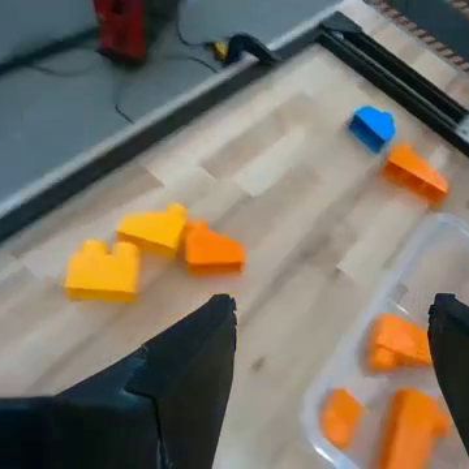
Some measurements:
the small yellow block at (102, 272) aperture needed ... 6.6 centimetres.
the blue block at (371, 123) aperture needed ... 6.3 centimetres.
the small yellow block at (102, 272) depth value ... 41.2 centimetres.
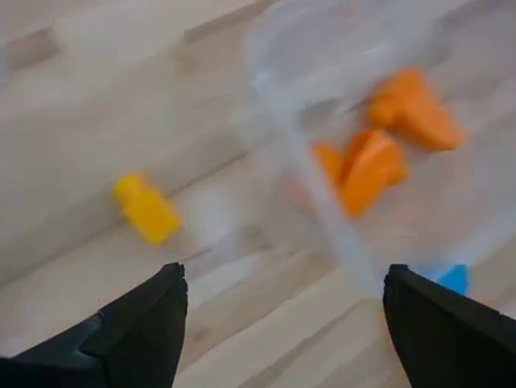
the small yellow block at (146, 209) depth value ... 29.8 centimetres.
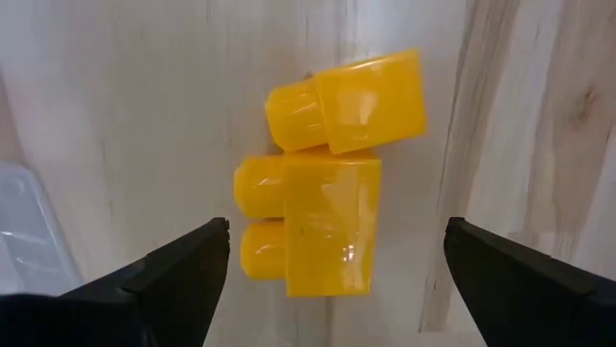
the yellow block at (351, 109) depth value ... 11.4 centimetres.
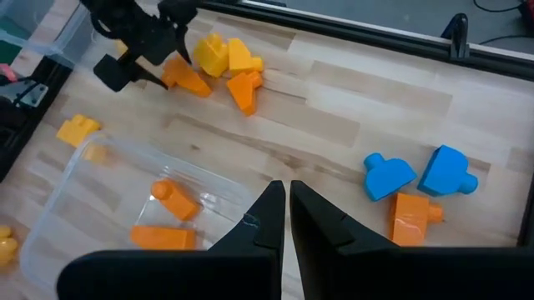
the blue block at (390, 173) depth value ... 36.6 centimetres.
